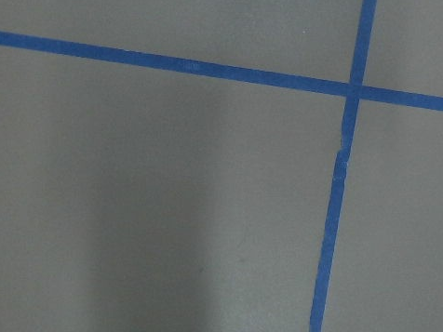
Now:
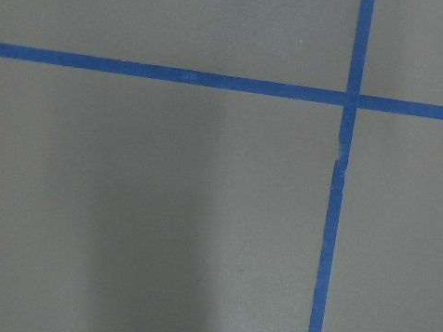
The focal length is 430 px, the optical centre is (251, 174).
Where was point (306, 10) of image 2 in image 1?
[309, 1]
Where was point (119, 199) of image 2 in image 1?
[121, 189]
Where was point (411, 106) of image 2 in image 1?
[414, 98]
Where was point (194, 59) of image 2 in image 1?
[197, 49]
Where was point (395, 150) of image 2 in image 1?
[397, 141]
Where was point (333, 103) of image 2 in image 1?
[336, 94]
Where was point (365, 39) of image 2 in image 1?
[368, 30]
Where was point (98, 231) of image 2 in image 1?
[100, 220]
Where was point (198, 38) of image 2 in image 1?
[201, 28]
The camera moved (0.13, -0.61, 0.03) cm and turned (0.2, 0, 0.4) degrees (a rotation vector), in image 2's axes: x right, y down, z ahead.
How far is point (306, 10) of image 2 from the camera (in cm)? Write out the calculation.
Match in image 1: (309, 1)
Lens distortion: small
With the camera's turn undone = (309, 1) rotated by (-0.2, 0, -0.4) degrees = (308, 2)
Disparity in y = 2 - 10 = -8 px, too small to triangulate
Depth by eye: about 31.5 cm
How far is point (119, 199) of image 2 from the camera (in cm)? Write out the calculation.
Match in image 1: (121, 189)
Lens distortion: small
With the camera's turn undone = (121, 189) rotated by (-0.2, 0, -0.4) degrees = (121, 191)
Disparity in y = 191 - 199 = -8 px, too small to triangulate
Depth by eye: about 32.5 cm
